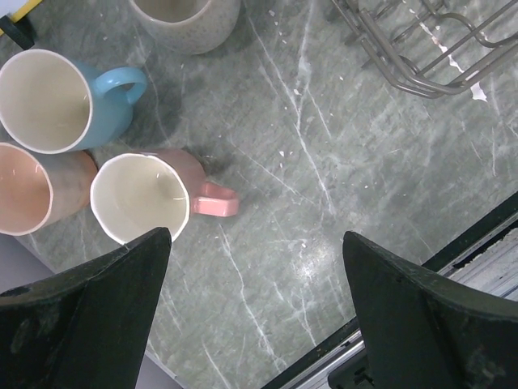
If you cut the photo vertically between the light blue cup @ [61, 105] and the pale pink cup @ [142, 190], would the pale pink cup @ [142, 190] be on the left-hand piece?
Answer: no
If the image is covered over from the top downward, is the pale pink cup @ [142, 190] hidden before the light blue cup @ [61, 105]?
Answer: no
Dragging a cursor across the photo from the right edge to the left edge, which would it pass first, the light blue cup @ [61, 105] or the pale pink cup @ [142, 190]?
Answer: the pale pink cup
